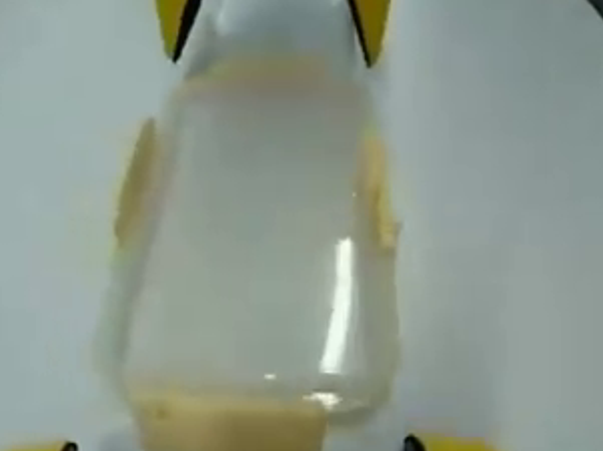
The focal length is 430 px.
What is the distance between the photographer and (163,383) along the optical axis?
139 mm

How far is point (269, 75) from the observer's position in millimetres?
235

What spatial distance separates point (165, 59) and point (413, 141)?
0.557ft

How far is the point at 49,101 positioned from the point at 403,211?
0.785 ft

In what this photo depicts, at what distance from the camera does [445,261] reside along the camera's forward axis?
0.535ft

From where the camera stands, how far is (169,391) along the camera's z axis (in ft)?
0.451

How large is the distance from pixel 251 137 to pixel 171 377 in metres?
0.120

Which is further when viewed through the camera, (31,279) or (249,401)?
(31,279)

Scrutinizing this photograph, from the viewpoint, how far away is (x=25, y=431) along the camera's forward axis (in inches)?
4.99

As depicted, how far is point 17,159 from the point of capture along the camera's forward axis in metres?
0.216

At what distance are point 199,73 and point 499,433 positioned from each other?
24.2 centimetres

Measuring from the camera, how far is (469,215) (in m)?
0.175

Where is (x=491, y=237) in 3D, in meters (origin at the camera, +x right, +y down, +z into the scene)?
(0.081, 0.004, 0.168)

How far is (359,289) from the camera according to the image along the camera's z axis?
0.158 metres

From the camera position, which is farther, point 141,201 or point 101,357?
point 141,201

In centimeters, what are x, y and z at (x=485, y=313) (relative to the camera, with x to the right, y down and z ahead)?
(7.1, 3.2, 15.0)

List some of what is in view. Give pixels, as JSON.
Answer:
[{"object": "clear plastic food container", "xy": [247, 267]}]

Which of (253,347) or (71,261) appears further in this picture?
(71,261)
